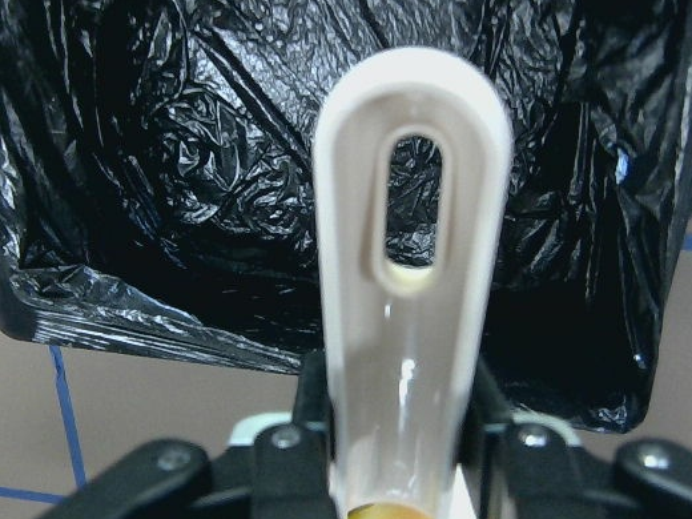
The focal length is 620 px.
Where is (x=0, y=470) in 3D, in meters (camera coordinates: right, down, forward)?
(-0.285, 0.174, 0.509)

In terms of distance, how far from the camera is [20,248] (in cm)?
33.3

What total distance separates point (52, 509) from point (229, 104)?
0.29 m

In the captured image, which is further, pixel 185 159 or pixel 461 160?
pixel 185 159

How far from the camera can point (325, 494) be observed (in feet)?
0.30

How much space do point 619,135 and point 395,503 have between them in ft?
0.68

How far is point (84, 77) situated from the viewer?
346mm

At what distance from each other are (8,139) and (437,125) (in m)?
0.29

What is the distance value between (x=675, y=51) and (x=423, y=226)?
15.7 cm

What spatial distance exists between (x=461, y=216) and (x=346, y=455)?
0.214 feet

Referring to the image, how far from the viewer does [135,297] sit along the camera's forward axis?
0.36 metres

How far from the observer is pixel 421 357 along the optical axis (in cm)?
13.4

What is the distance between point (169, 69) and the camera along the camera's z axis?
1.150ft

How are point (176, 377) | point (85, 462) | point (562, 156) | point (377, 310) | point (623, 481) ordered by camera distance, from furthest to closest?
point (85, 462)
point (176, 377)
point (562, 156)
point (377, 310)
point (623, 481)

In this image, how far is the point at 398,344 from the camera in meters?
0.13

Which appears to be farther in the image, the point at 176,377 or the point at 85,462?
the point at 85,462

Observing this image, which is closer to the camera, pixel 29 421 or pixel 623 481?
pixel 623 481

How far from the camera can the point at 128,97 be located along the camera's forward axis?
1.168ft

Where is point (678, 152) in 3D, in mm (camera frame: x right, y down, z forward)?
(142, -46, 262)

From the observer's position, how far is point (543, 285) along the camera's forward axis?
12.70 inches

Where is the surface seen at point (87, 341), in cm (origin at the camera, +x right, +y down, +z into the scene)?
(-15.0, 4.7, 35.6)

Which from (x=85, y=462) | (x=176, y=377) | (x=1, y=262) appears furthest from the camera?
(x=85, y=462)

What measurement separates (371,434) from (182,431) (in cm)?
33.9
